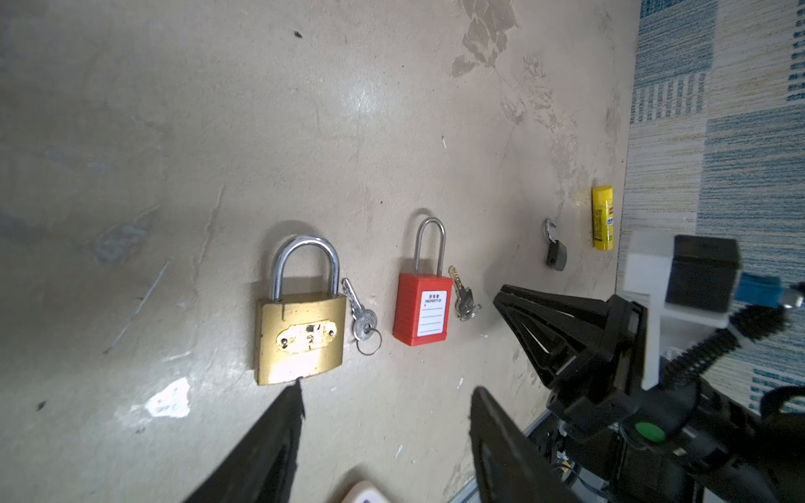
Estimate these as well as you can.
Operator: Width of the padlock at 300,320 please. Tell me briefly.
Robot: It's about 1.8 in across.
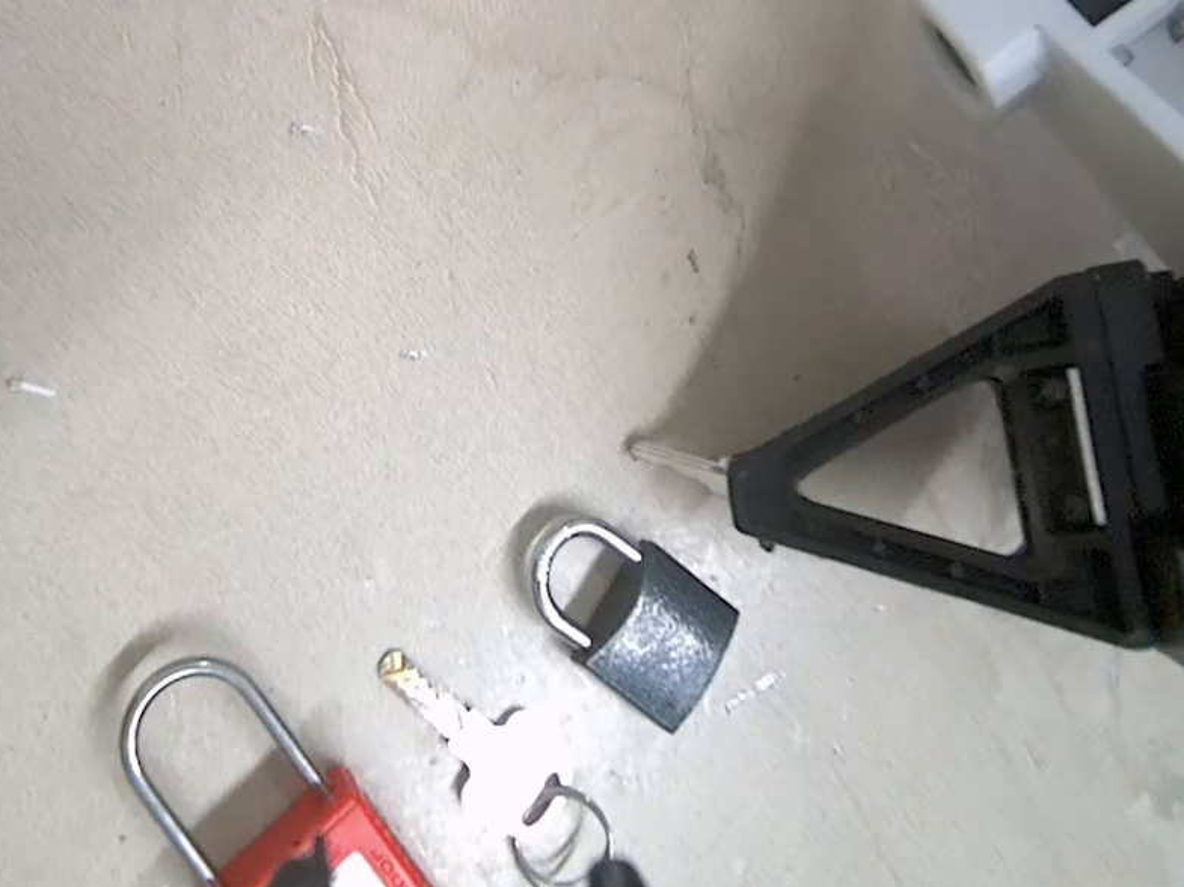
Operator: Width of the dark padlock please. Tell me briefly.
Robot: It's about 1.2 in across.
